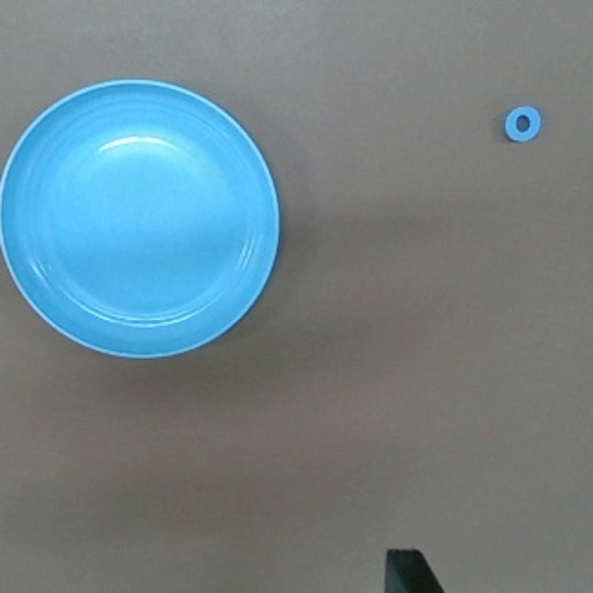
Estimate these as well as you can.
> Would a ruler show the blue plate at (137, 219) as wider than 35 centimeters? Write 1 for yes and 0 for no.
0
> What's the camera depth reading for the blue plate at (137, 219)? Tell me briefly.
The camera is 51.4 centimeters from the blue plate at (137, 219).
